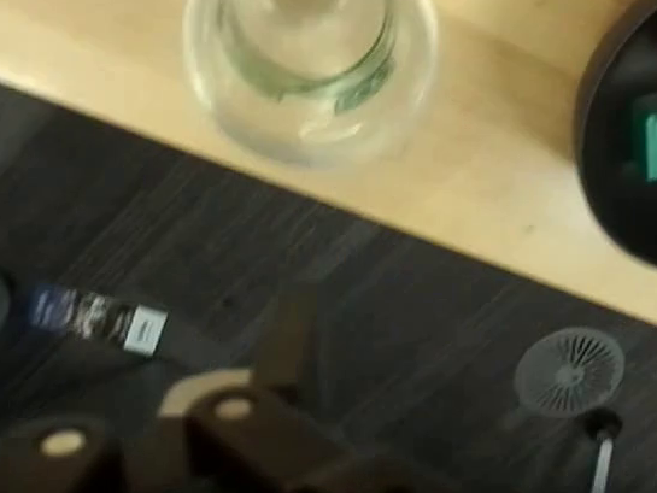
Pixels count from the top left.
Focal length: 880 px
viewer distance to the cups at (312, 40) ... 45.7 centimeters.
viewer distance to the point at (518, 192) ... 49.4 centimeters.
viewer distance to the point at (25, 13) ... 45.6 centimeters.
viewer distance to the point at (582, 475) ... 158.8 centimeters.
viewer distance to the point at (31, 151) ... 129.1 centimeters.
